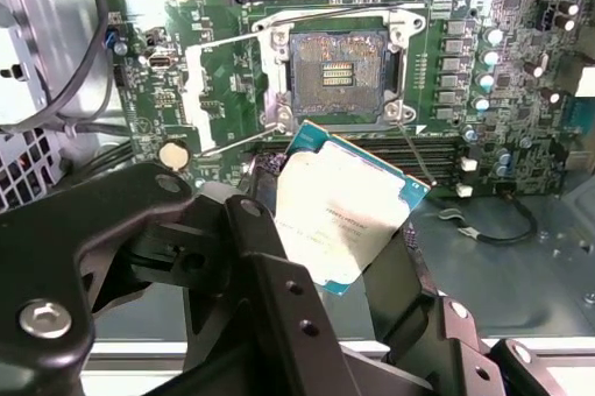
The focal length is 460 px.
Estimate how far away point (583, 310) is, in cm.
23.8
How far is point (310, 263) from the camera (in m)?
0.155
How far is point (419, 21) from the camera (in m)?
0.270
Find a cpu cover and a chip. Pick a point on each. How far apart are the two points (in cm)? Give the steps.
Cpu cover: pixel (221, 79), depth ≈ 29.4 cm
Chip: pixel (345, 214), depth ≈ 14.6 cm
Offset in the image plane ≈ 11.4 cm
Depth offset = 29.4 - 14.6 = 14.8 cm
Total distance = √(offset in the image plane² + depth offset²) = √(11.4² + 14.8²) = 18.7 cm
